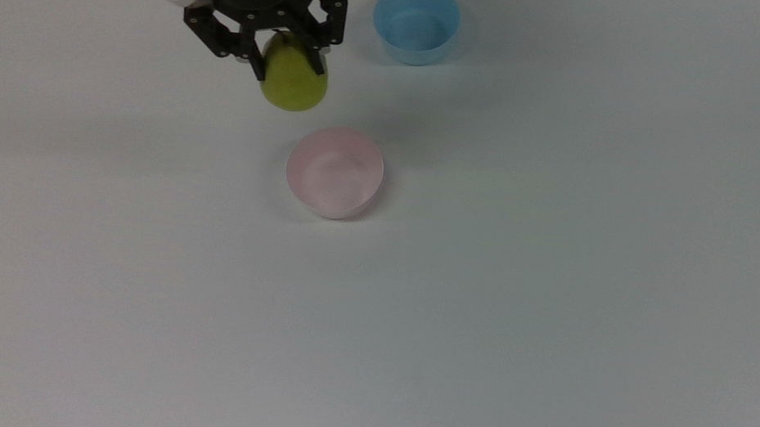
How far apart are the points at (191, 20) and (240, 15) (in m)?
0.040
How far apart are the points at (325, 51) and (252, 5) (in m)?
0.118
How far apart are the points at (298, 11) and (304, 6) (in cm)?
0.8
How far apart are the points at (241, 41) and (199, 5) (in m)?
0.046
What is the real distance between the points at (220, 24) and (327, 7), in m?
0.105
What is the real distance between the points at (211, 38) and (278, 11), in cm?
7.4
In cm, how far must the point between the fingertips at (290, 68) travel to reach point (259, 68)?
3.3
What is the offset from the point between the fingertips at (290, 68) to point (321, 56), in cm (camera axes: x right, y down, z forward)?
3.4, -0.7, -2.0
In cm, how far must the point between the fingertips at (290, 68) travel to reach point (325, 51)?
4.7
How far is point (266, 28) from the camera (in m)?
0.640
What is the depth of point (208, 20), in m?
0.623
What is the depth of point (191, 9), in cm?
61.4
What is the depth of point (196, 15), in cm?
61.3
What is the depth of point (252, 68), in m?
0.685
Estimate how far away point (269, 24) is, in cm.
63.4
